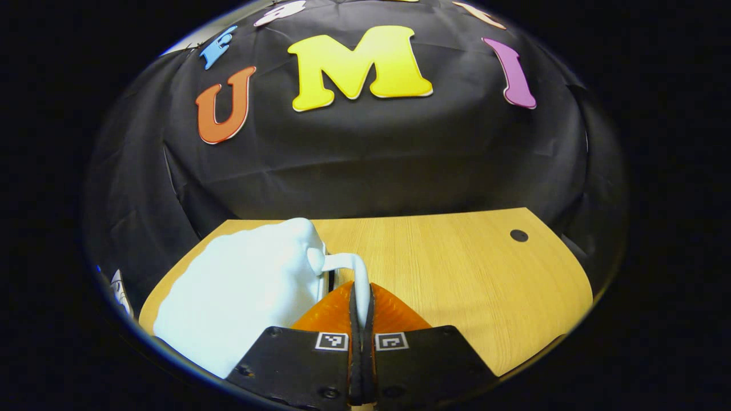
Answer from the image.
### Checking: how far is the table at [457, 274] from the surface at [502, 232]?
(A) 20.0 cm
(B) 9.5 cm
A

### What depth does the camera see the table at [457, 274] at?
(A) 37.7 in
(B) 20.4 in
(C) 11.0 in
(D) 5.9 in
C

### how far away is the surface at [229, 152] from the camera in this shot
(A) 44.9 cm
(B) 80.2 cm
A

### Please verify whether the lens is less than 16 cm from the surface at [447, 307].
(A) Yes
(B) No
B

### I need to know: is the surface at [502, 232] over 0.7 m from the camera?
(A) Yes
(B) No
B

